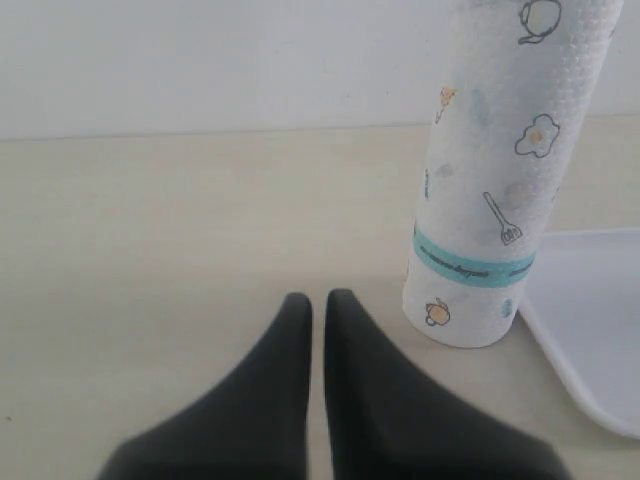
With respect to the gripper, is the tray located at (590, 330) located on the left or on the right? Right
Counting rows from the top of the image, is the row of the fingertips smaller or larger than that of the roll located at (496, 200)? Larger
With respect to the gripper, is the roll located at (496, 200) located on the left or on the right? Right
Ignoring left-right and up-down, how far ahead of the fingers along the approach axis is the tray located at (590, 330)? 19.7 centimetres
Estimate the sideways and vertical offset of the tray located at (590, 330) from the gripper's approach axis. 18.9 centimetres to the right / 12.4 centimetres down
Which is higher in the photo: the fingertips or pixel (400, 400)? The fingertips
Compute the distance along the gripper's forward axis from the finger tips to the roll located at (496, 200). 16.0 centimetres
